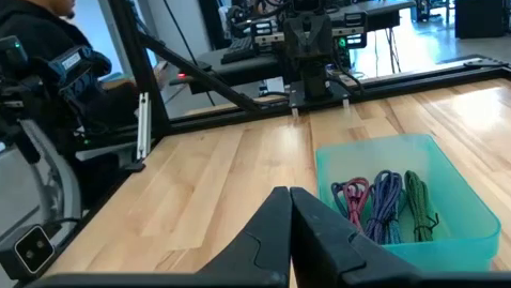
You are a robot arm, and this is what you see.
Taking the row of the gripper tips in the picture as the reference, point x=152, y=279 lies below it.
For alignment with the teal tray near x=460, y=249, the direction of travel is right.
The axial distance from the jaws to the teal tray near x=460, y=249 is 0.095 m.
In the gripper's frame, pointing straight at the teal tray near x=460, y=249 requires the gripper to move down.
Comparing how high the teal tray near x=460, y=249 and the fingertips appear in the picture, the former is lower.
